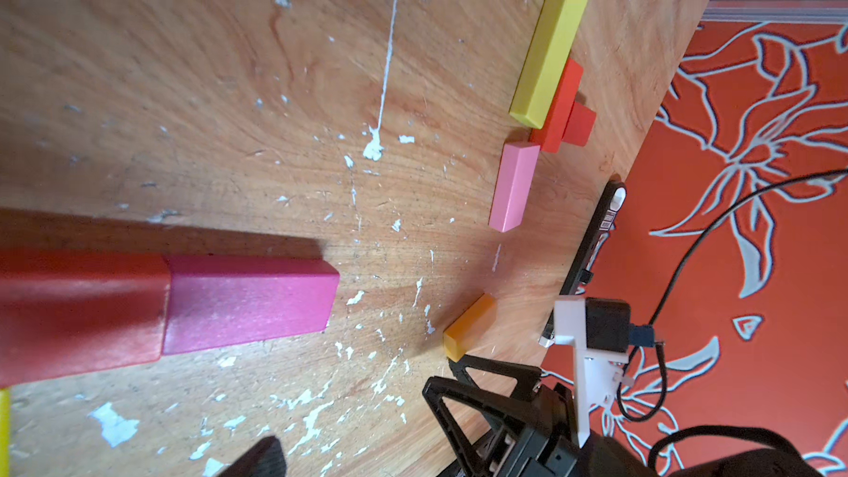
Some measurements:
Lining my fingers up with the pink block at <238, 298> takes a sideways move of 70 mm to the left.
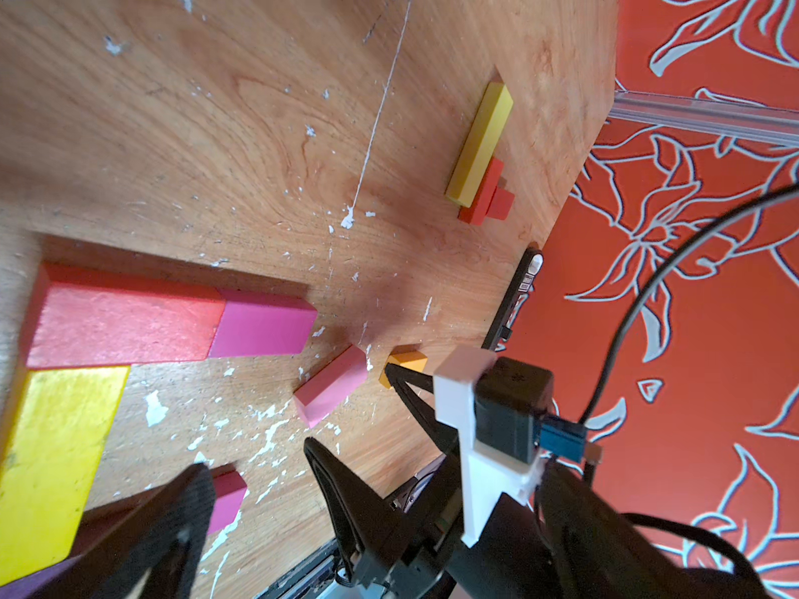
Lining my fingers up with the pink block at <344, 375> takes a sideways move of 23 mm to the left.
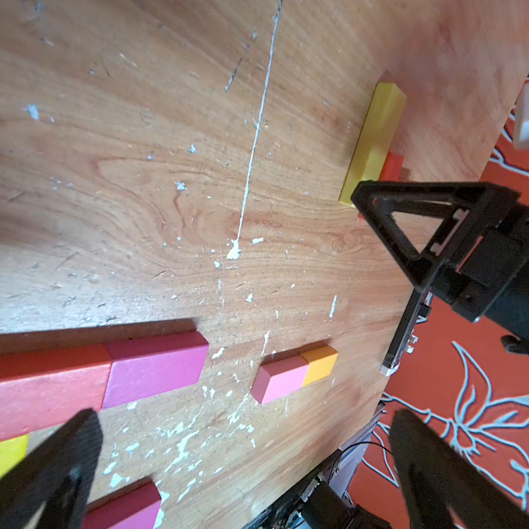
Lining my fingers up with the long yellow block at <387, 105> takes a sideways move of 109 mm to the right.
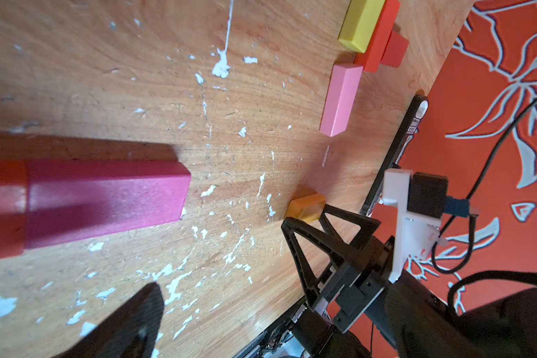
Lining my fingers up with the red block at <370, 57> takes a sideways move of 90 mm to the right.
